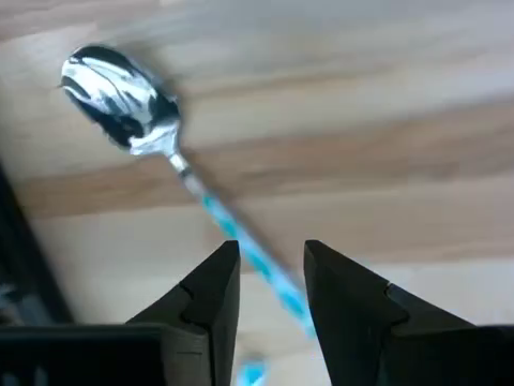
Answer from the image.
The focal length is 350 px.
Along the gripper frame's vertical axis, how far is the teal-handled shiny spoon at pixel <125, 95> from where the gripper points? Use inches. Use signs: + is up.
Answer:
1.8
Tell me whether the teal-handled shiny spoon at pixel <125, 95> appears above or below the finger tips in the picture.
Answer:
above
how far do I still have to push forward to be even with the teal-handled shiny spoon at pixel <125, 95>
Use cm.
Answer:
5.7
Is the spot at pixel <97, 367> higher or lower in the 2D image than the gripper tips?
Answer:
lower
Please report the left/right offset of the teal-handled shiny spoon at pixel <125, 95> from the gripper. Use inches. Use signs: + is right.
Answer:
-2.3
